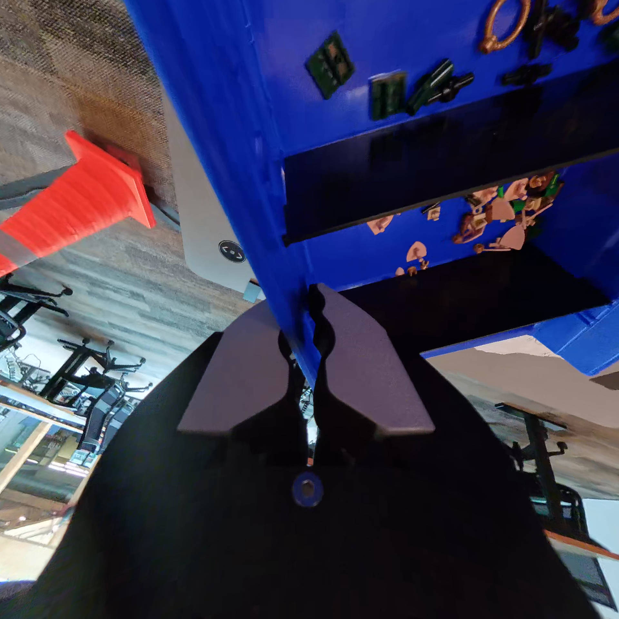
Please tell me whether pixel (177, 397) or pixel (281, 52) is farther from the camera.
Pixel (281, 52), by depth.

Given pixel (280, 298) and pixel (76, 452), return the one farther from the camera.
It's pixel (76, 452).

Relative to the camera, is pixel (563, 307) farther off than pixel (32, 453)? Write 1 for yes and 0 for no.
0

